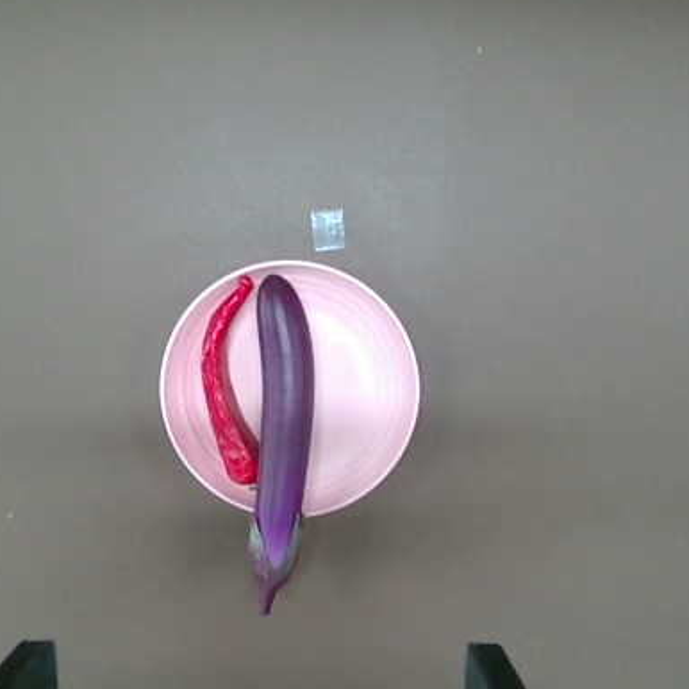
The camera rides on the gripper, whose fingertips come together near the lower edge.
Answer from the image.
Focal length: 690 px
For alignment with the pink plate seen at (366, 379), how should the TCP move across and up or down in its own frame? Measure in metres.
In the gripper's own frame, pointing the fingers straight at the pink plate seen at (366, 379) calls for a shift of 0.056 metres right and 0.042 metres up.
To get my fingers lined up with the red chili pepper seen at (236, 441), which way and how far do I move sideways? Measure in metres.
Approximately 0.045 metres left.
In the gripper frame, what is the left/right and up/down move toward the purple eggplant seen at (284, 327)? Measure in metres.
To line the gripper up with the purple eggplant seen at (284, 327) in its own frame, it should move 0.007 metres left and 0.082 metres up.
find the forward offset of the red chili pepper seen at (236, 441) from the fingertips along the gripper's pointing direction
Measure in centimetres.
The red chili pepper seen at (236, 441) is 37.1 centimetres ahead.
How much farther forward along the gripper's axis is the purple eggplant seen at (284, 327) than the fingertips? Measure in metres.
0.353 metres along the approach axis.
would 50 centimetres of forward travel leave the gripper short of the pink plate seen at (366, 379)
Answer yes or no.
no
